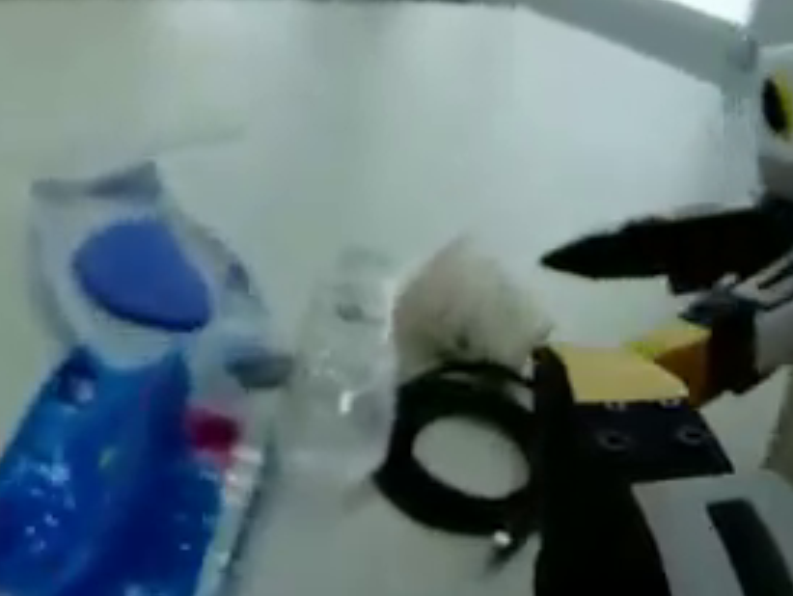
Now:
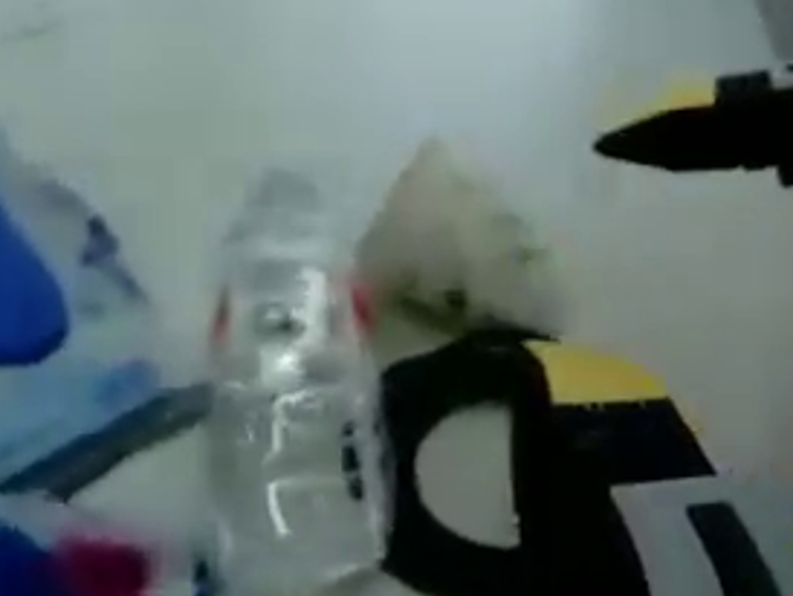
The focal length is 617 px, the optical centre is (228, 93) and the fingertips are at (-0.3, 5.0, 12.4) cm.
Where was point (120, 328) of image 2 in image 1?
[245, 325]
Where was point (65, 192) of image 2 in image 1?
[215, 241]
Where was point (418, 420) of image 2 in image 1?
[422, 410]
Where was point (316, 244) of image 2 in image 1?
[378, 283]
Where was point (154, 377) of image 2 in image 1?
[263, 353]
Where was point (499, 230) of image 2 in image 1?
[498, 295]
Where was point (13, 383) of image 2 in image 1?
[171, 342]
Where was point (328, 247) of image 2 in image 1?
[387, 289]
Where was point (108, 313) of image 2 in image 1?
[239, 316]
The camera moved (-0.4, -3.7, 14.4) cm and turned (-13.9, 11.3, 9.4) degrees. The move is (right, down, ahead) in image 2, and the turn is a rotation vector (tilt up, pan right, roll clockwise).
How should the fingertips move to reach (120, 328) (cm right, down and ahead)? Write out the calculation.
In image 1: (245, 325)
Lens distortion: significant, but it mostly cancels in the depth
With the camera's turn undone = (245, 325) rotated by (13.9, -11.3, -9.4) degrees = (149, 171)
Disparity in y = 171 - 328 = -157 px
Pixels from centre = 171 - 93 = 78 px
Depth = (focal length × move down - pixels from centre × move ahead) / disparity = (617 × (-3.7) - 78 × 14.4) / (-157) = (-2282.9 - 1123.2) / (-157) = -3406.1 / (-157) = 21.7 cm
Right of the camera ≈ -4.1 cm
Down from the camera ≈ 8.8 cm
Offset = (right, down, depth) - fingertips = (-4.1, 8.8, 21.7) - (-0.3, 5.0, 12.4) = (-3.8, 3.8, 9.3) cm
If I closed now, would that point be between the fingertips? no
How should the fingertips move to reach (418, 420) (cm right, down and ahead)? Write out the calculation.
In image 1: (422, 410)
Lens distortion: significant, but it mostly cancels in the depth
With the camera's turn undone = (422, 410) rotated by (13.9, -11.3, -9.4) degrees = (316, 208)
Disparity in y = 208 - 420 = -212 px
Pixels from centre = 208 - 93 = 115 px
Depth = (focal length × move down - pixels from centre × move ahead) / disparity = (617 × (-3.7) - 115 × 14.4) / (-212) = (-2282.9 - 1656) / (-212) = -3938.9 / (-212) = 18.6 cm
Right of the camera ≈ 6.6 cm
Down from the camera ≈ 11.5 cm
Offset = (right, down, depth) - fingertips = (6.6, 11.5, 18.6) - (-0.3, 5.0, 12.4) = (6.9, 6.5, 6.2) cm
If I closed now, would that point be between the fingertips? no
